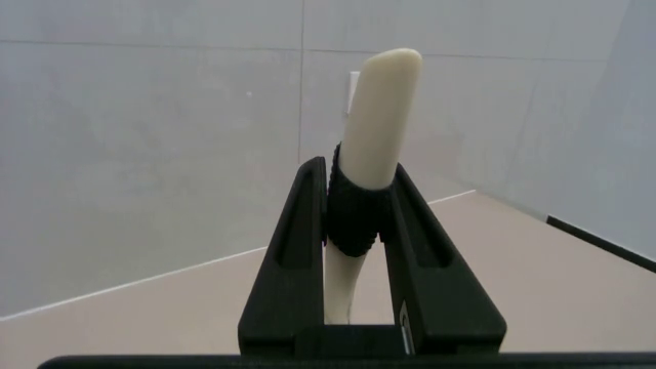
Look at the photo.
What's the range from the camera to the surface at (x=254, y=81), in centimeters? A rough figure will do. Depth: 57 centimeters.
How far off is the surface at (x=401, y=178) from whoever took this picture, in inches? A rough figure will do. About 4 inches.
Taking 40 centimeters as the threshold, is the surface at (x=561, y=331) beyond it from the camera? yes
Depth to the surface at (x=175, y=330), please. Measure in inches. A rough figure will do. Estimated at 20 inches.
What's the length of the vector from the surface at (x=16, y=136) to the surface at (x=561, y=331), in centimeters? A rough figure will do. The distance is about 88 centimeters.
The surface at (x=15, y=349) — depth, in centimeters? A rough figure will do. The camera is 47 centimeters from the surface at (x=15, y=349).
